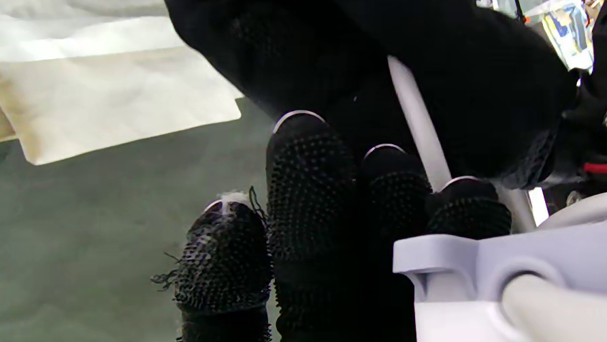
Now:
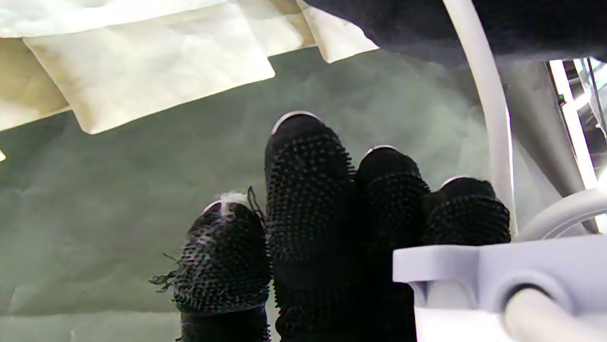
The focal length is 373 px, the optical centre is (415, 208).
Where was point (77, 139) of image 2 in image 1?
[19, 170]
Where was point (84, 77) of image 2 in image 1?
[35, 106]
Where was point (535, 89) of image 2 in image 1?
hidden
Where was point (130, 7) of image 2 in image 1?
[95, 41]
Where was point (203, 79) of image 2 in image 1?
[164, 116]
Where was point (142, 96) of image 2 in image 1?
[97, 129]
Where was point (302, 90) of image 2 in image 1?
[267, 132]
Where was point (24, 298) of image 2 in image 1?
out of view
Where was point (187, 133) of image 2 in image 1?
[141, 169]
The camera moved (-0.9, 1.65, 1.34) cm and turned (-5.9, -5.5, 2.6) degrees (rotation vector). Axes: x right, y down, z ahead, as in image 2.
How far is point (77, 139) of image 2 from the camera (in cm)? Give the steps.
In image 1: (19, 170)
Lens distortion: too large to triangulate
Depth by eye ≈ 52.0 cm
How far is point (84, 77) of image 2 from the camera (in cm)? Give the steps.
In image 1: (35, 106)
Lens distortion: too large to triangulate
Depth by eye ≈ 53.4 cm
